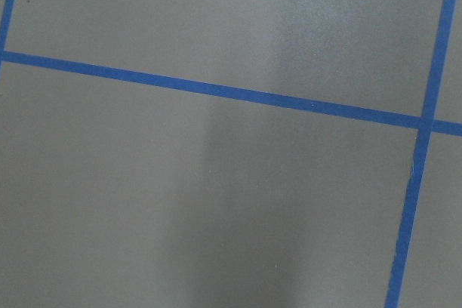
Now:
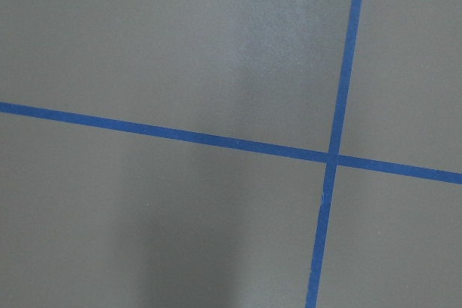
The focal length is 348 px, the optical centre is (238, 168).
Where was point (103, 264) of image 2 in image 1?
[161, 235]
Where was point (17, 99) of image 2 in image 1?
[74, 56]
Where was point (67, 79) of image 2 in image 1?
[125, 34]
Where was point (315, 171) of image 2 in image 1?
[405, 138]
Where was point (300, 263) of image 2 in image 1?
[382, 244]
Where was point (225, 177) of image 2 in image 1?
[297, 143]
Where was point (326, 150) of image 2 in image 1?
[419, 114]
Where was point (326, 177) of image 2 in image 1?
[417, 146]
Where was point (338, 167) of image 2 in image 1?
[432, 134]
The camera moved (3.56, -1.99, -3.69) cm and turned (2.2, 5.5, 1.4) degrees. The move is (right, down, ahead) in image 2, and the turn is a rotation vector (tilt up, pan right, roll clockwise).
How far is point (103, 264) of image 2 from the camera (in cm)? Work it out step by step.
Same point in image 1: (161, 235)
Lens distortion: small
Without the rotation = (161, 235) rotated by (-2.2, -5.5, -1.4) degrees = (126, 253)
Shift in x = 126 - 103 = 23 px
Pixels from centre = 126 - 238 = -112 px
Depth = (focal length · move right - pixels from centre · move ahead) / shift = (348 · 3.56 - (-112) · (-3.69)) / 23 = (1238.88 - 413.28) / 23 = 825.6 / 23 = 35.9 cm
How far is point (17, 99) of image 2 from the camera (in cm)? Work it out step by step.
Same point in image 1: (74, 56)
Lens distortion: small
Without the rotation = (74, 56) rotated by (-2.2, -5.5, -1.4) degrees = (31, 70)
Shift in y = 70 - 99 = -29 px
Pixels from centre = 70 - 168 = -98 px
Depth = (focal length · move down - pixels from centre · move ahead) / shift = (348 · (-1.99) - (-98) · (-3.69)) / (-29) = (-692.52 - 361.62) / (-29) = -1054.14 / (-29) = 36.3 cm
